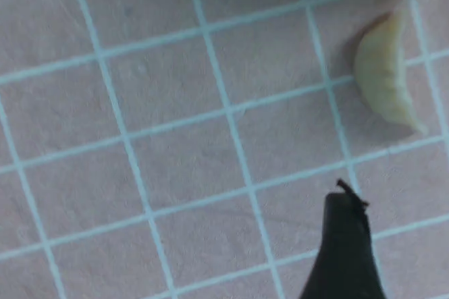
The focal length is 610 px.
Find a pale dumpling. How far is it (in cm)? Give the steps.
Position in the image: (378, 65)
Opposite edges: (356, 82), (405, 73)
Size in pixels = √((405 − 356)² + (82 − 73)²) = 50 px
Actual size ≈ 2.4 cm
Distance from the camera = focal length × actual size / size in pixels = 610 × 2.4 / 50 = 29.3 cm
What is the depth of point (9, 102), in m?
0.278
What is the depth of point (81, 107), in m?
0.281
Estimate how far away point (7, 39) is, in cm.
27.6
